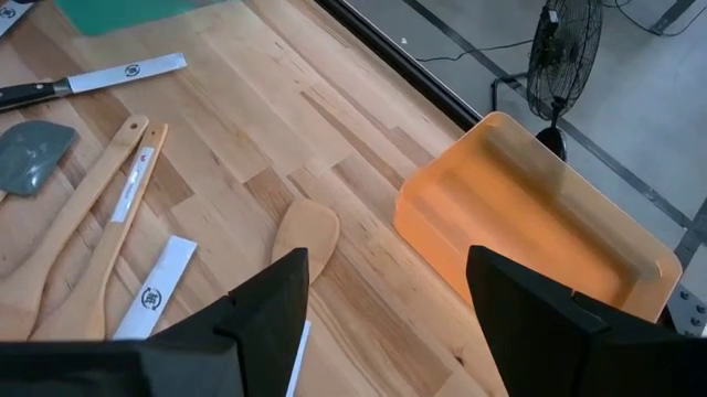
Along the gripper's forward direction, how far do the fingertips have left to the wooden spoon?
a) 0.122 metres
b) 0.246 metres
b

Would you say the orange tray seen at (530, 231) is less than 0.5 metres from the gripper's fingertips?
a) Yes
b) No
a

What's the sideways correction so the jaws line up with the wooden spoon?
a) left: 0.071 metres
b) right: 0.071 metres
a

